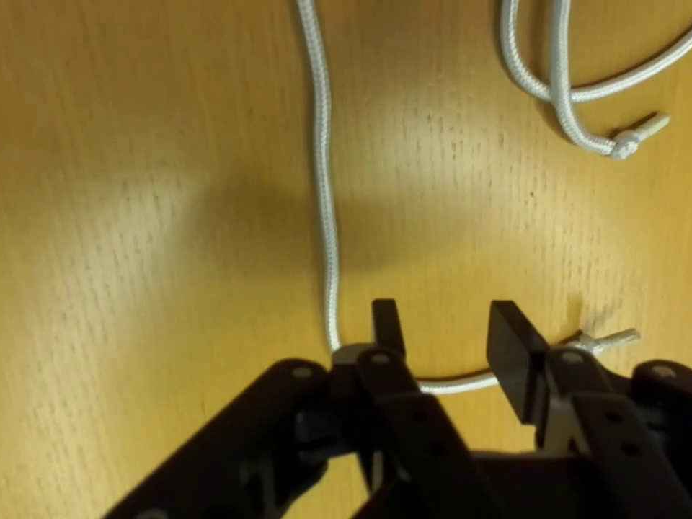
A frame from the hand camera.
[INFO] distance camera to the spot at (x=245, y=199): 21.9cm
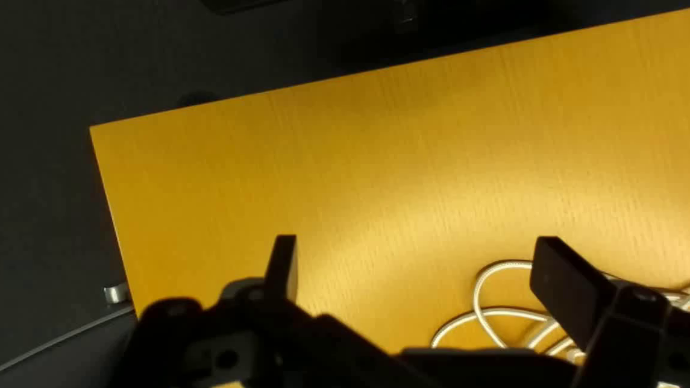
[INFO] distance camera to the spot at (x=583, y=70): 37.4cm
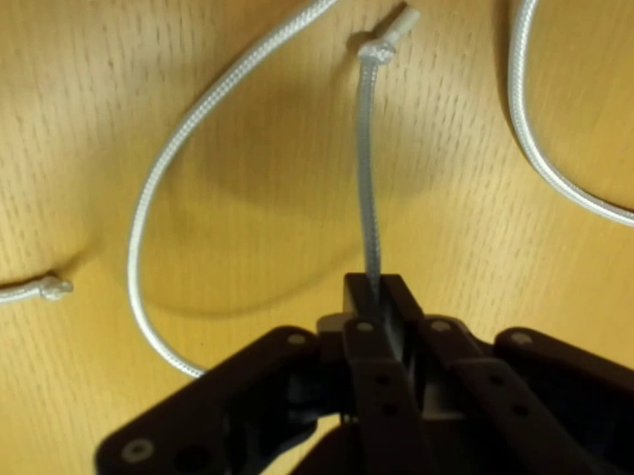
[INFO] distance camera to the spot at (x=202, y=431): 8.8cm
